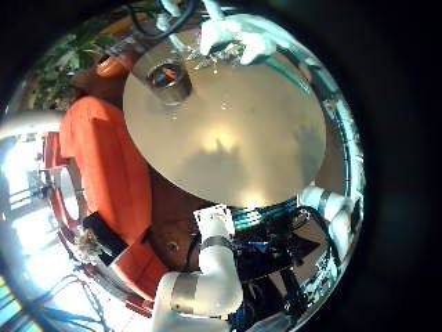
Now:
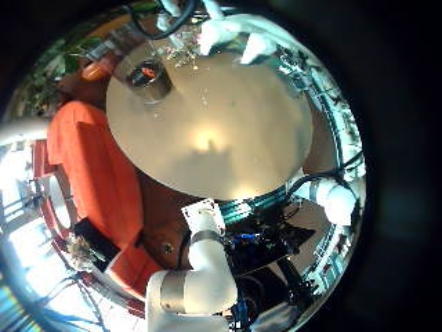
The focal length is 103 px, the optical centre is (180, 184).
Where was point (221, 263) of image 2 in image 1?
[232, 270]
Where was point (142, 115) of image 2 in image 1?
[161, 116]
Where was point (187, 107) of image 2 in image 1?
[207, 111]
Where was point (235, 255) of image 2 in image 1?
[240, 261]
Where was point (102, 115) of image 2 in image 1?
[118, 112]
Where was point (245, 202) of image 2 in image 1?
[256, 210]
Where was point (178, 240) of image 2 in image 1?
[187, 241]
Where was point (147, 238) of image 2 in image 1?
[153, 236]
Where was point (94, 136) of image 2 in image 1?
[108, 132]
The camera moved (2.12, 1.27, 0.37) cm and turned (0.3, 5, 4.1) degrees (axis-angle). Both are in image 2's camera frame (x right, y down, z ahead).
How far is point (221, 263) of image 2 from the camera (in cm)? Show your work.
Match in image 1: (232, 270)
Lens distortion: too large to triangulate
Depth by eye ~ 16.9 cm
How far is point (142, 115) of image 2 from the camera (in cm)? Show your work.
Match in image 1: (161, 116)
Lens distortion: too large to triangulate
Depth by eye ~ 28.7 cm
